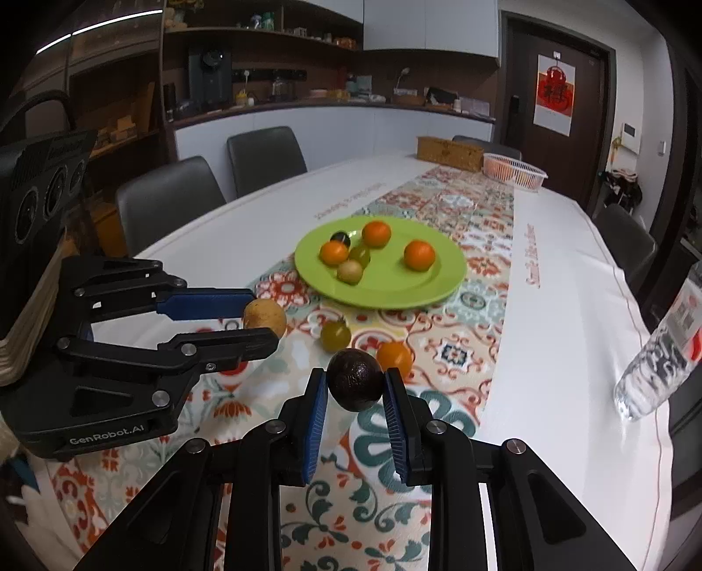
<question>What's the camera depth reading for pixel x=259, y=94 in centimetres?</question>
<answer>Pixel x=259, y=94 sits about 124.8 cm away.</answer>
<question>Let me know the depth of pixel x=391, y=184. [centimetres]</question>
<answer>Estimated at 64.9 cm.</answer>
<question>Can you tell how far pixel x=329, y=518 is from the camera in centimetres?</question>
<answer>Maybe 13.3 cm.</answer>
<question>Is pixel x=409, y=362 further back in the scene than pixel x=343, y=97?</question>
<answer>No</answer>
